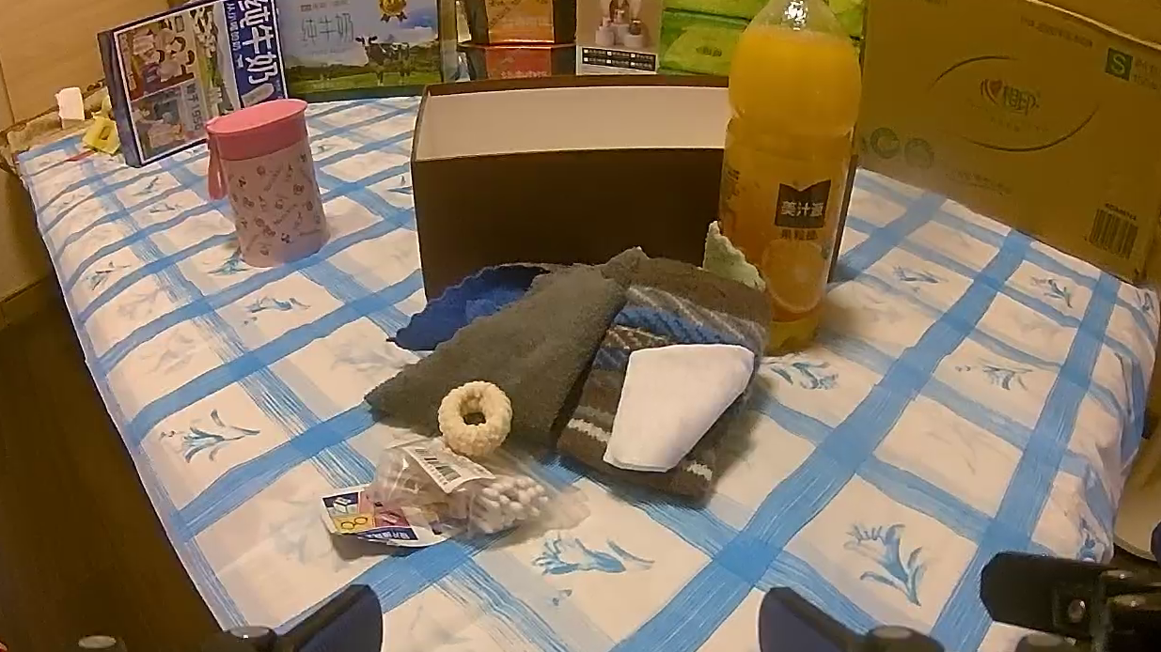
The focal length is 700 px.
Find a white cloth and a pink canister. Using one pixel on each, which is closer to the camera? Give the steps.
White cloth: pixel (676, 388), depth ~ 37.6 cm
Pink canister: pixel (258, 147), depth ~ 52.3 cm
Compare the depths: 37.6 < 52.3
Answer: white cloth
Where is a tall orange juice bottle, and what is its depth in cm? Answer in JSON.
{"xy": [796, 79], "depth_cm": 37.7}
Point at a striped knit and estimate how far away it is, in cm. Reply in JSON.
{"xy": [676, 303], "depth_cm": 41.5}
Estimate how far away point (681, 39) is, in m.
0.820
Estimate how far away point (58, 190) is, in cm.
82.5
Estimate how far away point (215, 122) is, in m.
0.535
